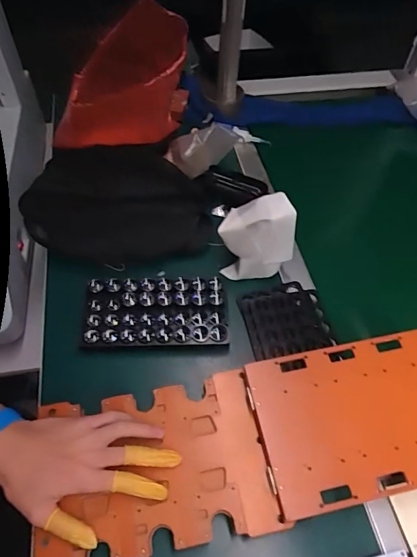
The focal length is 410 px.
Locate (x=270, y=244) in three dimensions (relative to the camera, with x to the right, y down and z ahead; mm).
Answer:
(85, -47, 559)

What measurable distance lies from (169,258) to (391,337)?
323 mm

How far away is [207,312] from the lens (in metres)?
0.546

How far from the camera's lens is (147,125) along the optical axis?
0.779 m

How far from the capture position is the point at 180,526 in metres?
0.396

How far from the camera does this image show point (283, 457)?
42.0 cm

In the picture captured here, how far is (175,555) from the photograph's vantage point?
0.416 meters

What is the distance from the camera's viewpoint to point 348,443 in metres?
0.427

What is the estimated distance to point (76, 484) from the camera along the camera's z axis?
396 mm

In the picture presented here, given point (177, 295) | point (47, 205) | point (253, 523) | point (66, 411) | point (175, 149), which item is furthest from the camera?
point (175, 149)

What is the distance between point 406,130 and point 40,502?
911 millimetres

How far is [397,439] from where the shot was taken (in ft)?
1.406

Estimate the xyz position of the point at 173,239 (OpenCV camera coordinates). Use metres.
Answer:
(-0.054, -0.060, 0.619)

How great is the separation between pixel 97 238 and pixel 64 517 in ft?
1.222

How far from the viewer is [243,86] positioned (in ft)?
2.908

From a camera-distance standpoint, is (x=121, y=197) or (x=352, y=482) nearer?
(x=352, y=482)

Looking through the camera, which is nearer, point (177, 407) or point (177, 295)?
point (177, 407)

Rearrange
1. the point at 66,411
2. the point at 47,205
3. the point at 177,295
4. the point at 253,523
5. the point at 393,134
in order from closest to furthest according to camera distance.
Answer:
the point at 253,523
the point at 66,411
the point at 177,295
the point at 47,205
the point at 393,134

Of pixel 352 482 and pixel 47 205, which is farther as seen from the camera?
pixel 47 205

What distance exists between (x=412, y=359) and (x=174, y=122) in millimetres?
595

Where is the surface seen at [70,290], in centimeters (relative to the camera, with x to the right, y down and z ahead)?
(-19.8, 1.8, 58.5)

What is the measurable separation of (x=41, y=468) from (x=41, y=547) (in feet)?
0.225

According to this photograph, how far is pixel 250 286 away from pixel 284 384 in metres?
0.183
